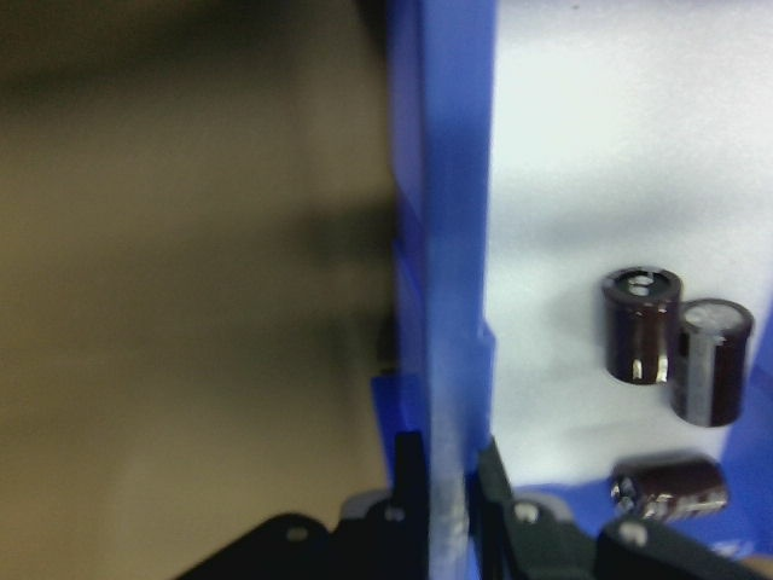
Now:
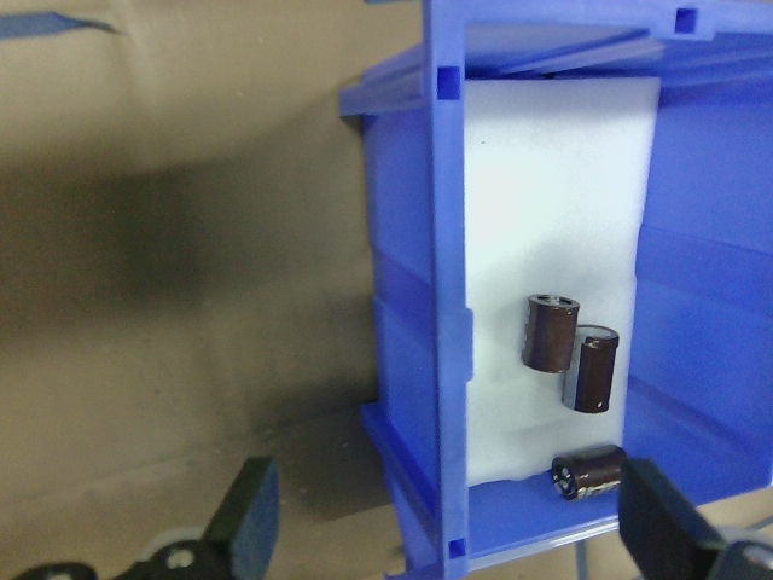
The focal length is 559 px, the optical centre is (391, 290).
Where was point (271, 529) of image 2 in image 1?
on the gripper
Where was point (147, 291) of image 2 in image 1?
out of view
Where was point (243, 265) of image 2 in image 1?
out of view
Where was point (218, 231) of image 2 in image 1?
out of view
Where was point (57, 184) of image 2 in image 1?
out of view
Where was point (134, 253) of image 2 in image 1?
out of view
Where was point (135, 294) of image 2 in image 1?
out of view
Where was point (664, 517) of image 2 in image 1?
on the gripper
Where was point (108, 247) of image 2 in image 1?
out of view
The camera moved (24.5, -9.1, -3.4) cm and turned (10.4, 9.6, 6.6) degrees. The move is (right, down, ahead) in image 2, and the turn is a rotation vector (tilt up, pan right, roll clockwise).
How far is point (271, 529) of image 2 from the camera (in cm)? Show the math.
In image 1: it moves with the camera, so can't triangulate
Estimated depth ≈ 13.7 cm
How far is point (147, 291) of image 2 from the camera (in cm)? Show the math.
In image 1: out of view, so can't triangulate
Estimated depth ≈ 29.4 cm
